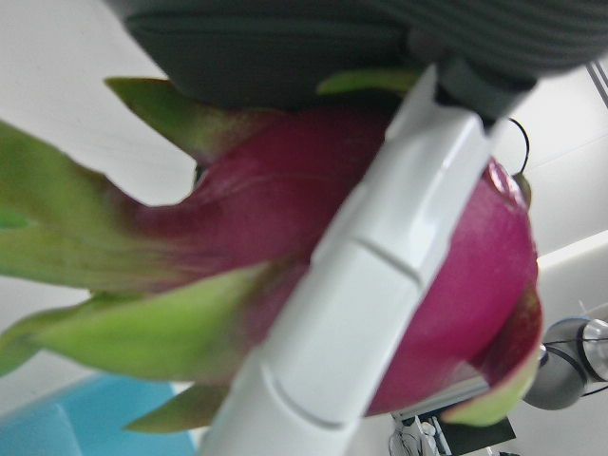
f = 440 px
What distance is pixel [205, 189] from the camera at?
Answer: 10 centimetres
What distance is pixel [57, 83] from the camera at?
Answer: 55 centimetres
What distance is pixel [430, 132] from the camera at?
Answer: 7 centimetres
What distance is pixel [323, 146] from the camera at?
Answer: 9 centimetres
